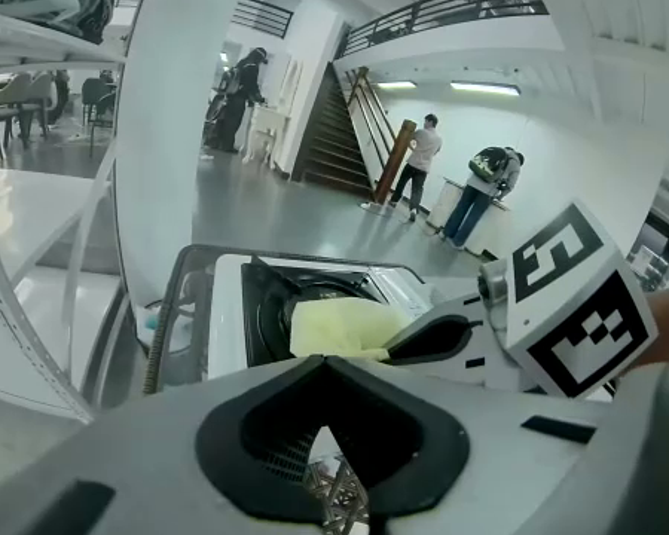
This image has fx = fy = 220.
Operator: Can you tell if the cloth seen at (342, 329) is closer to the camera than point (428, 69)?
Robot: yes
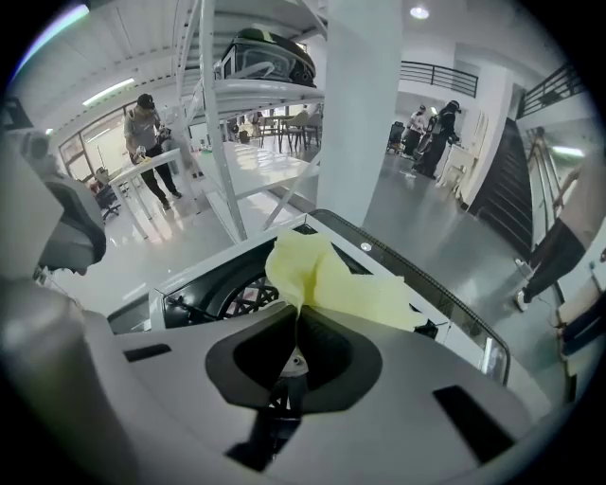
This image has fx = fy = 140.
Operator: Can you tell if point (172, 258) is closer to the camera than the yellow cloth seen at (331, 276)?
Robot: no
